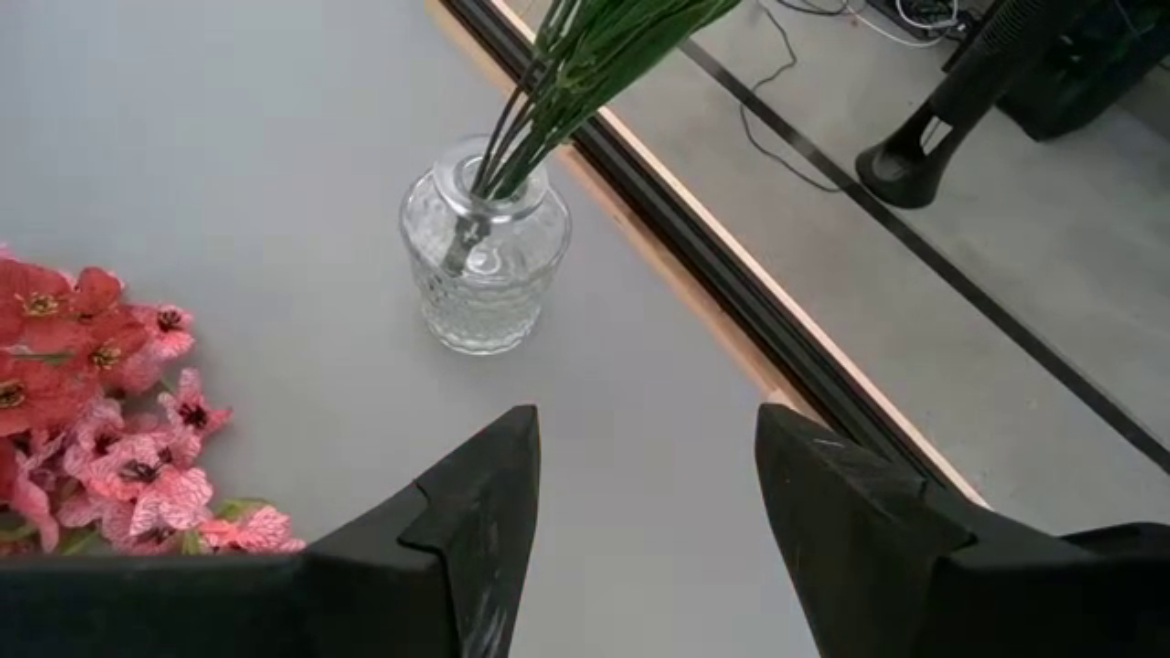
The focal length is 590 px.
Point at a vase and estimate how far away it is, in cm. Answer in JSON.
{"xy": [485, 245], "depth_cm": 24.2}
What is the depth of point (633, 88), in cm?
199.9
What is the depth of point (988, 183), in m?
2.087
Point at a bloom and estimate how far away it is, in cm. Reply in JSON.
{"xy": [189, 412], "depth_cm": 25.2}
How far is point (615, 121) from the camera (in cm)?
41.4
